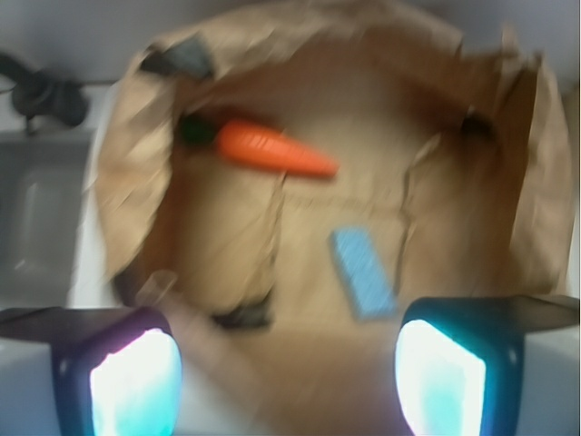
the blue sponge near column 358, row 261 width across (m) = 0.030
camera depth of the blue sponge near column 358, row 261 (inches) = 8.8
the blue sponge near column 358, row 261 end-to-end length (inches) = 2.8
